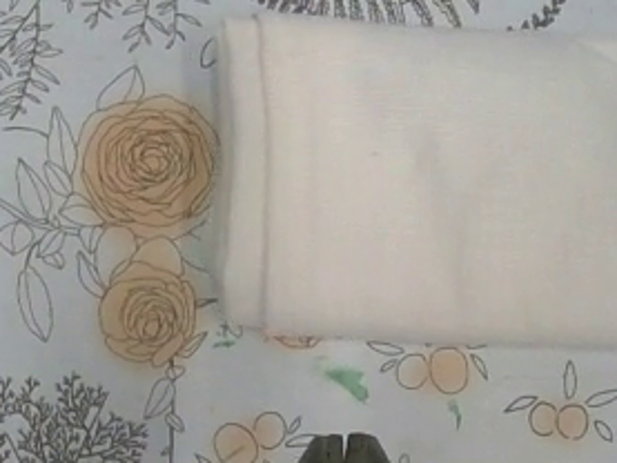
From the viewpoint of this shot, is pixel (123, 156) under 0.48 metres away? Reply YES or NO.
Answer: YES.
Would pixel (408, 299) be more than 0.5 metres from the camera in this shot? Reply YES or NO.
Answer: NO.
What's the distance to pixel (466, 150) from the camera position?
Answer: About 0.222 metres.
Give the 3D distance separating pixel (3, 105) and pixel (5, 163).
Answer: About 0.016 metres.
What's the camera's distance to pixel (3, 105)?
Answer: About 0.250 metres.
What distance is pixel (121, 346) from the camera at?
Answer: About 0.236 metres.
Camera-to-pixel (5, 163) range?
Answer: About 0.246 metres.
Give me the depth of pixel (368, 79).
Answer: About 0.224 metres.
